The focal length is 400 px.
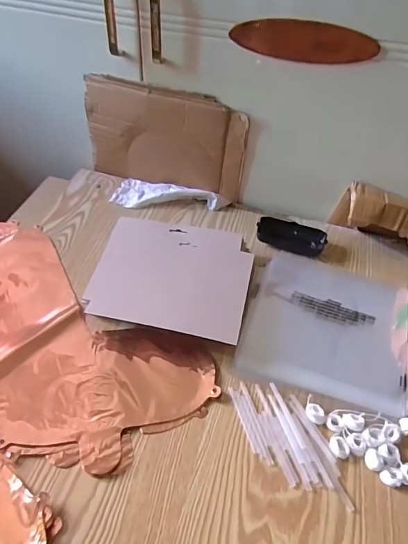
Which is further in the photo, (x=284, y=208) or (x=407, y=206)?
(x=284, y=208)

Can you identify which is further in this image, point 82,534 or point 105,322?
point 105,322

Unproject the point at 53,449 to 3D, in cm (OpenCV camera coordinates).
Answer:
(-15.9, 18.7, 42.6)

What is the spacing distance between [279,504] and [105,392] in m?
0.222

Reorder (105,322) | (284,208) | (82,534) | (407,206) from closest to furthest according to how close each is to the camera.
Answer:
(82,534) < (105,322) < (407,206) < (284,208)

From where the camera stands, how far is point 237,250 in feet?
1.966

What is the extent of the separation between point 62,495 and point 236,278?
1.082 ft

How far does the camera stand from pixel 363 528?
391mm

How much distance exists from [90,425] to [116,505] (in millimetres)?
85

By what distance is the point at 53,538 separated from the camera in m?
0.370

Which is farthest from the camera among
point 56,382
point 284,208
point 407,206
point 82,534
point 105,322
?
point 284,208

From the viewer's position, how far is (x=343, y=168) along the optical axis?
719 mm

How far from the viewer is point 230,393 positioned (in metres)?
0.480

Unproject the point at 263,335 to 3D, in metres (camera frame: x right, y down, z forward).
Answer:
(0.079, 0.085, 0.541)

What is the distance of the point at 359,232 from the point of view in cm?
70.8

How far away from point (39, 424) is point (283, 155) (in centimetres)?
57.0

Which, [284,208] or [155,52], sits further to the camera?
[284,208]

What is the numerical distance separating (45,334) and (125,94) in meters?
0.401

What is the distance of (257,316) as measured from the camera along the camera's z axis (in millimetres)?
561

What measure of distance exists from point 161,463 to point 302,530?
5.93 inches

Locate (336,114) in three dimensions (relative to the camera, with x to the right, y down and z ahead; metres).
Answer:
(0.230, -0.273, 0.700)

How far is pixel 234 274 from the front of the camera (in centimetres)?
57.4

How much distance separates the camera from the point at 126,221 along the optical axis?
63.8cm
